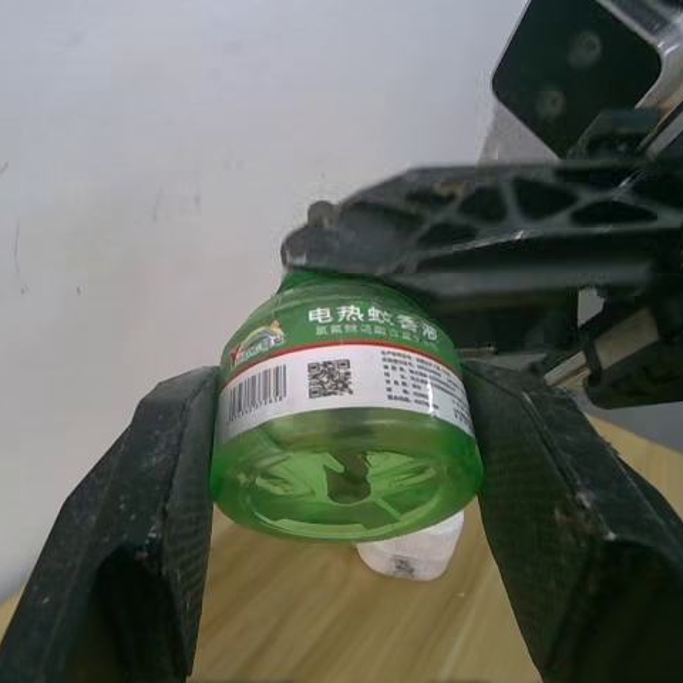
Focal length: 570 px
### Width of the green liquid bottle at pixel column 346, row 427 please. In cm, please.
4.1 cm.

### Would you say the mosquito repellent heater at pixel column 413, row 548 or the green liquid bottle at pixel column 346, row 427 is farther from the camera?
The mosquito repellent heater.

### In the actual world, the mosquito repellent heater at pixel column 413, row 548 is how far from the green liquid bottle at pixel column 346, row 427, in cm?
28.0 cm.

